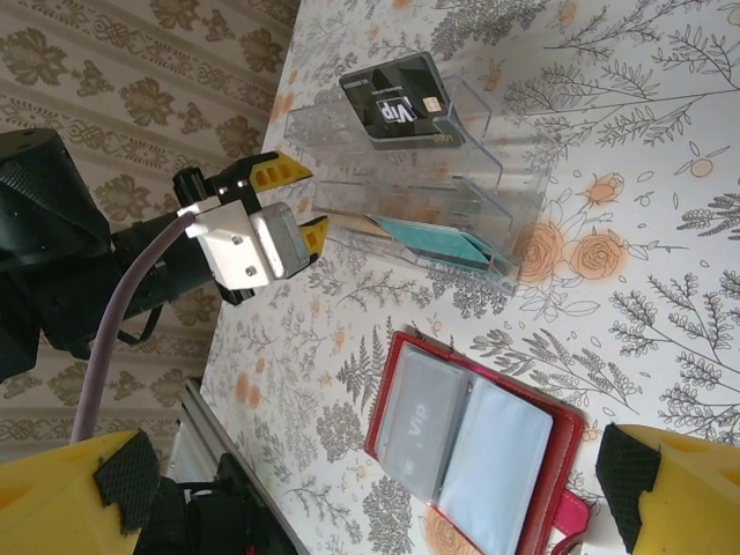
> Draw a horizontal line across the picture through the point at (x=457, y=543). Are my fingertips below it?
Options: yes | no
no
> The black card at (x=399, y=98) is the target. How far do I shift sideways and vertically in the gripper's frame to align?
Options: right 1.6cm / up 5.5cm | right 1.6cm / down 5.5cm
right 1.6cm / up 5.5cm
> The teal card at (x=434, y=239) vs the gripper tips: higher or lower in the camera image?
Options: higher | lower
higher
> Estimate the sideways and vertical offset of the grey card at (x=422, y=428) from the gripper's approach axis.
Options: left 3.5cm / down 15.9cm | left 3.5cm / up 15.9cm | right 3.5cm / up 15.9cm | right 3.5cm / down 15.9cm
right 3.5cm / down 15.9cm
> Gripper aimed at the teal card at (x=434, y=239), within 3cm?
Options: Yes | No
No
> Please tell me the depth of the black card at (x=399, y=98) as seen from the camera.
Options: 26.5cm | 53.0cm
26.5cm
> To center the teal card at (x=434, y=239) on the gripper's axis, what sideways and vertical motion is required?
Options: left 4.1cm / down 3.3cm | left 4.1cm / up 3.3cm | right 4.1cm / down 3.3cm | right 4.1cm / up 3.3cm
right 4.1cm / down 3.3cm
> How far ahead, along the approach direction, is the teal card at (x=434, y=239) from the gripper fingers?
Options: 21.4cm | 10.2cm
21.4cm
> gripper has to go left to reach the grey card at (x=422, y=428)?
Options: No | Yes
No
